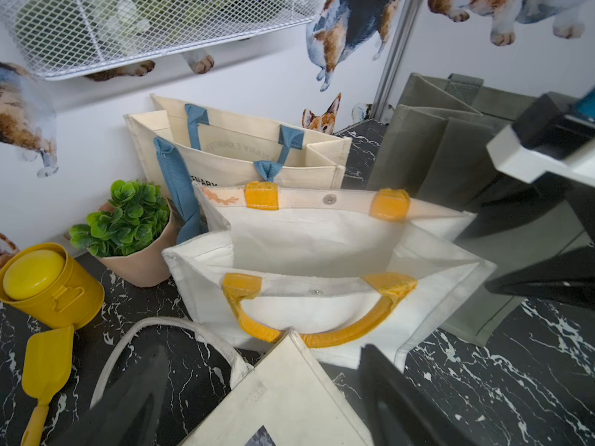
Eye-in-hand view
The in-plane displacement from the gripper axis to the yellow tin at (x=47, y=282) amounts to 30.2 centimeters left and 14.3 centimeters down.
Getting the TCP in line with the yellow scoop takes 32.2 centimeters left and 25.5 centimeters down.
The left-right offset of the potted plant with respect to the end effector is 19.4 centimeters left.
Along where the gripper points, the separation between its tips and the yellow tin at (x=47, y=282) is 20.9 centimeters.
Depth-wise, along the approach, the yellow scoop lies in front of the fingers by 17.5 centimeters.
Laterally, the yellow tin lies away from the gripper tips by 30.2 centimeters left.
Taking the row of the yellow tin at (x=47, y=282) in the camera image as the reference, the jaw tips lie below it.
